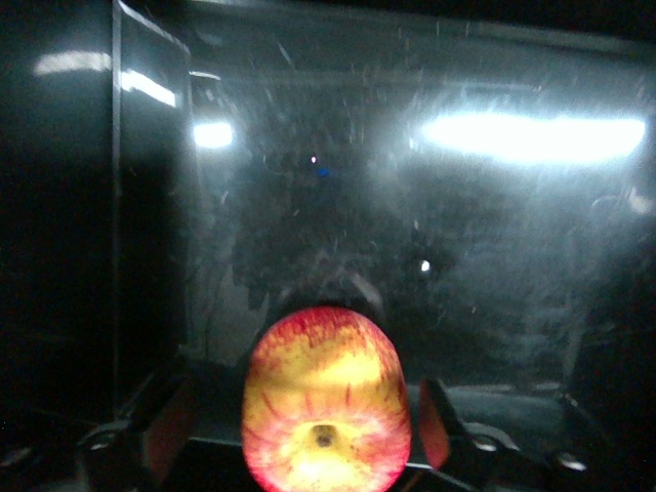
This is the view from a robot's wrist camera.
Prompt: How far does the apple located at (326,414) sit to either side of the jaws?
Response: right by 9 mm

